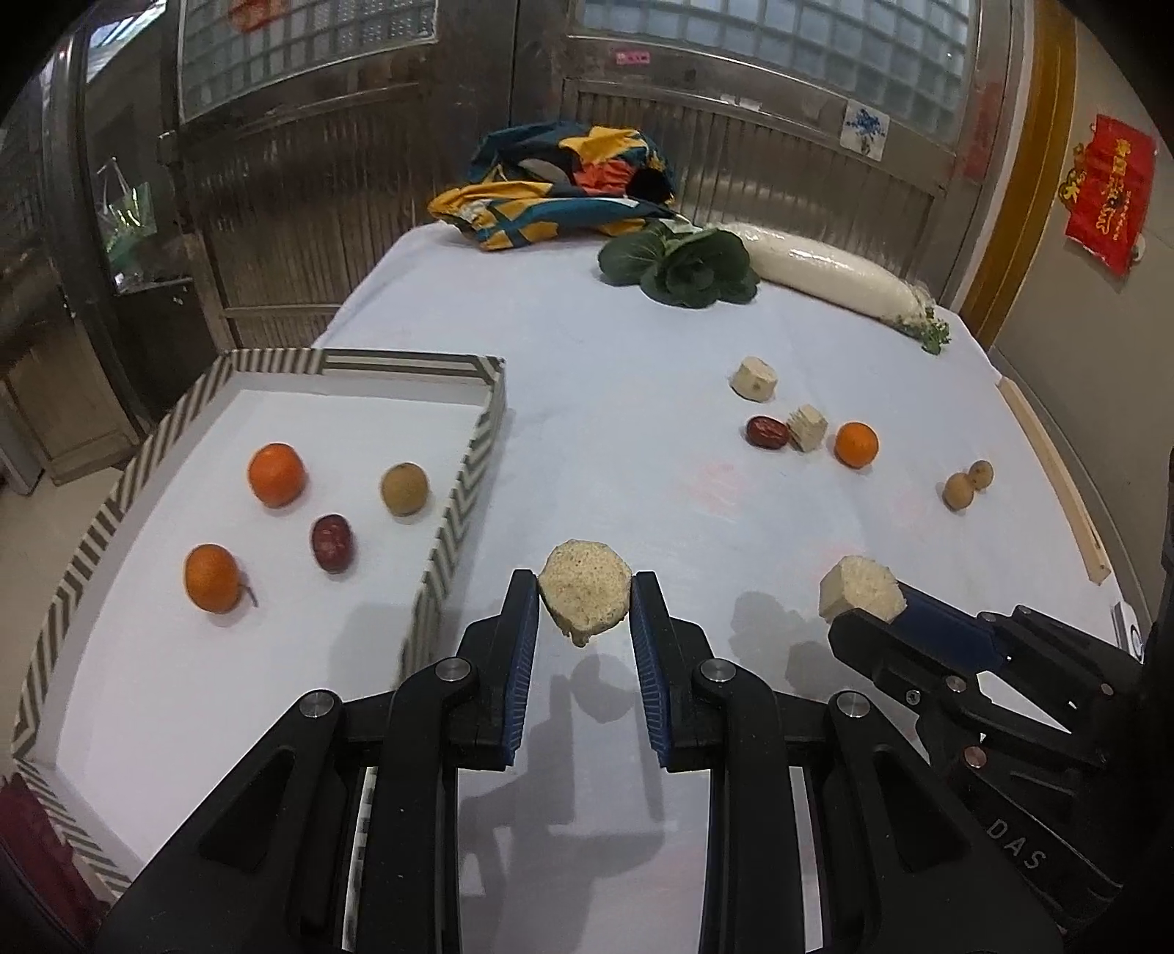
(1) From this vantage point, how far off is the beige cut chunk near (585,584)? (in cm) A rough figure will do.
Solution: Approximately 12 centimetres.
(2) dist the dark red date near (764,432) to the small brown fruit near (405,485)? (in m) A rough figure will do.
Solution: It comes to 0.21 metres.
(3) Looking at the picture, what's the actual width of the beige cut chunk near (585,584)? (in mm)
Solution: It's about 24 millimetres across.
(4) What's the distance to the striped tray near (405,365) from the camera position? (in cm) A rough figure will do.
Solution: Roughly 26 centimetres.
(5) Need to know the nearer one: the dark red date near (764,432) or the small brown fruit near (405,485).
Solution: It's the small brown fruit.
